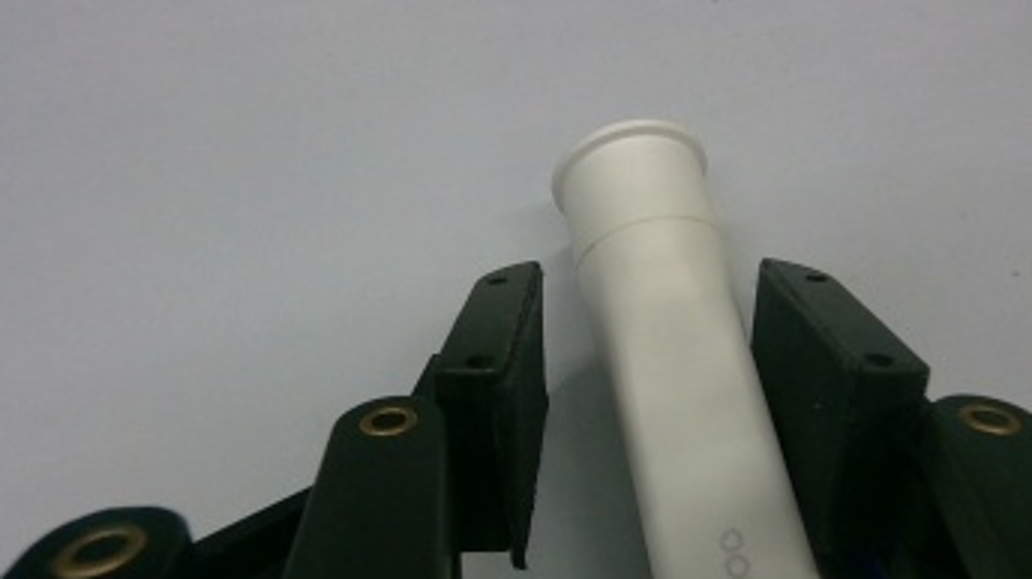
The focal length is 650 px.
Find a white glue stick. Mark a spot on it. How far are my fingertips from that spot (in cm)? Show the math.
Where the fingertips would meet: pixel (660, 360), depth: about 11.2 cm
White glue stick: pixel (688, 439), depth: about 7.8 cm
Ahead = object depth - fingertip depth = 7.8 - 11.2 = -3.4 cm
Right of the fingertips: about 0.0 cm
Down from the fingertips: about 0.9 cm
Straight-line distance = sqrt(ahead^2 + right^2 + down^2) = sqrt((-3.4)^2 + 0.0^2 + 0.9^2) = 3.5 cm
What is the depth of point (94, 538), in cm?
5.9
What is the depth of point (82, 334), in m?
0.125
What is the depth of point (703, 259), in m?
0.090
